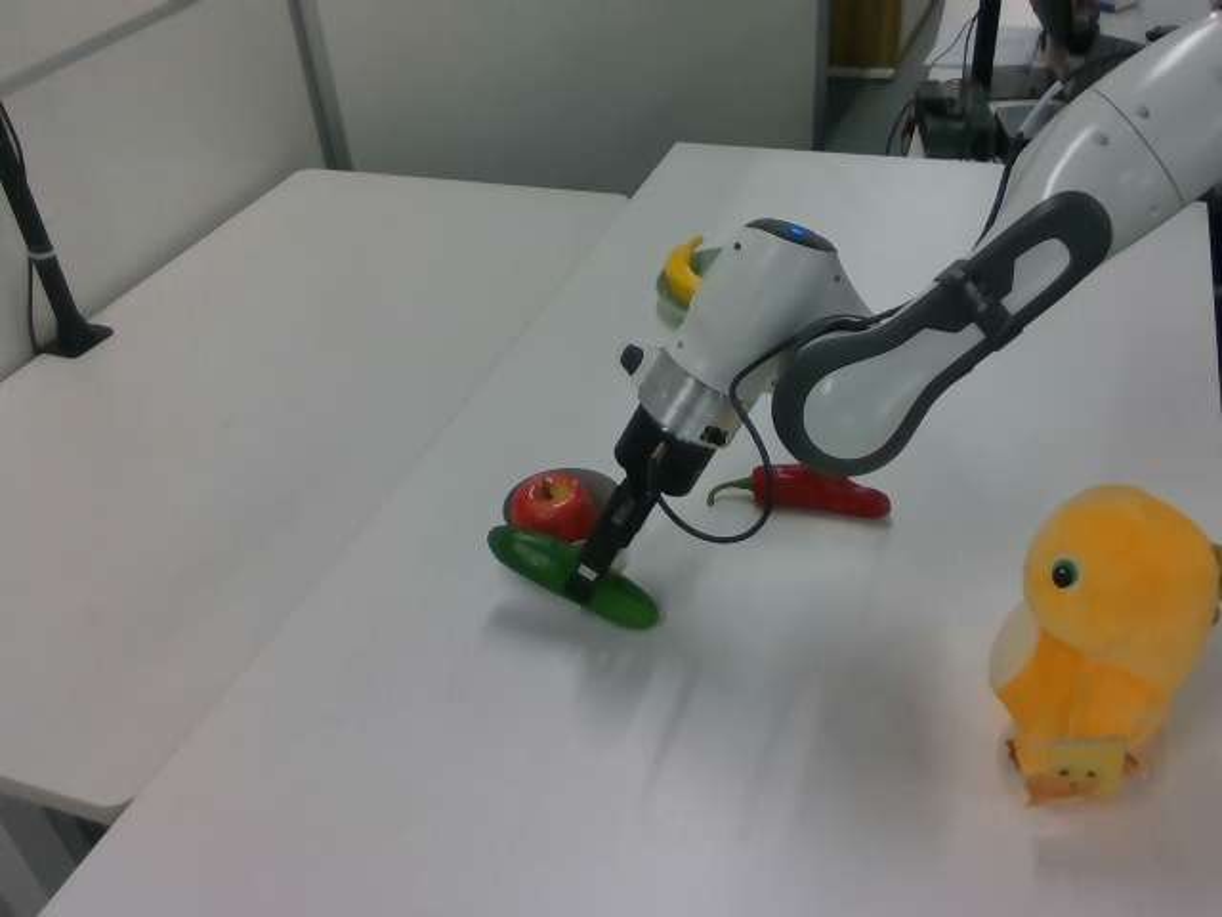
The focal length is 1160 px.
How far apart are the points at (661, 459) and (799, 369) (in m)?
0.158
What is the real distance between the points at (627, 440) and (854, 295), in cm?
21.2
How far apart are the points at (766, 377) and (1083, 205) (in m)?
0.258
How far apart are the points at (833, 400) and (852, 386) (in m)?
0.016
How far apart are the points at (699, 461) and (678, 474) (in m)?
0.020
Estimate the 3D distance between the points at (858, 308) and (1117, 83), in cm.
23.2
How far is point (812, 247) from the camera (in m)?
0.859
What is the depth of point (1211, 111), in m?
0.771
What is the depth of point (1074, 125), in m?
0.804
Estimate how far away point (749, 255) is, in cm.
86.4
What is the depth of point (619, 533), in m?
0.921
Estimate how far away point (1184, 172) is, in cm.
78.8
